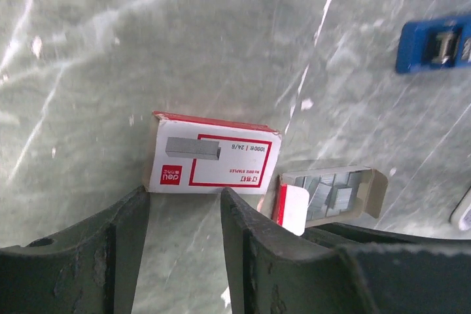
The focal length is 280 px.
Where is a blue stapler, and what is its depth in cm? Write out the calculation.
Position in the image: (436, 39)
Opposite edges: (431, 20), (437, 69)
Size in pixels = √((437 − 431)² + (69 − 20)²) = 49 px
True size ≈ 3.0 cm
Distance from the camera = focal length × true size / size in pixels = 280 × 3.0 / 49 = 17.1 cm
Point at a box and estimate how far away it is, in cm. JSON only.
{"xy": [211, 154], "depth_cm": 14.1}
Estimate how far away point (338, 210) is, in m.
0.214
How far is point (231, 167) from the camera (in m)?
0.147
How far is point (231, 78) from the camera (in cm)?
14.9
